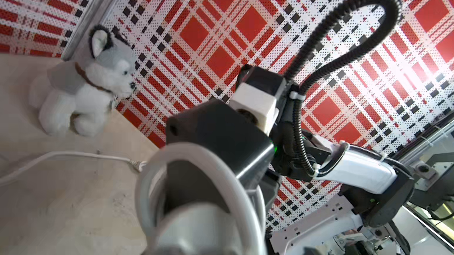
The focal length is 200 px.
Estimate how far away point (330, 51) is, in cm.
61.8
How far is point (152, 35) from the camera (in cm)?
64.4
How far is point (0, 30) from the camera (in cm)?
46.9
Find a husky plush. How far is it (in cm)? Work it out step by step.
Location: (77, 89)
Edges: (42, 127), (131, 49)
Span in the image = sqrt((131 - 42)**2 + (127 - 49)**2) = 118 px
Actual span ~ 23.4 cm
Distance from the camera = focal length * actual span / span in the image = 200 * 23.4 / 118 = 39.7 cm
